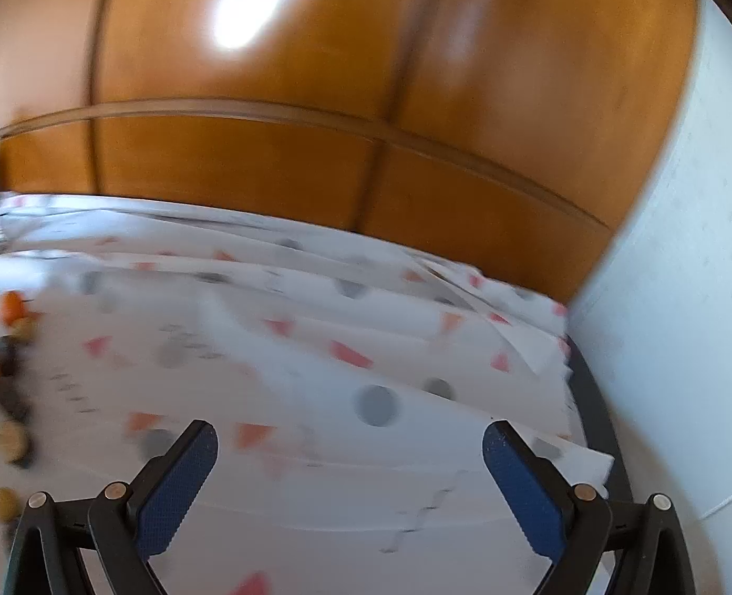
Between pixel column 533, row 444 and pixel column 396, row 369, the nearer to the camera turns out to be pixel column 533, row 444.
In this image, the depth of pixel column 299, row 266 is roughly 33.9 cm.
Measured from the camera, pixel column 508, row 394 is 29.2 cm away.
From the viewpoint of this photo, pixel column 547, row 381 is 31.7 cm away.
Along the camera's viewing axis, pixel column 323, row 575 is 14.1 cm out.
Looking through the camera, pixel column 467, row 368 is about 30.0 cm away.
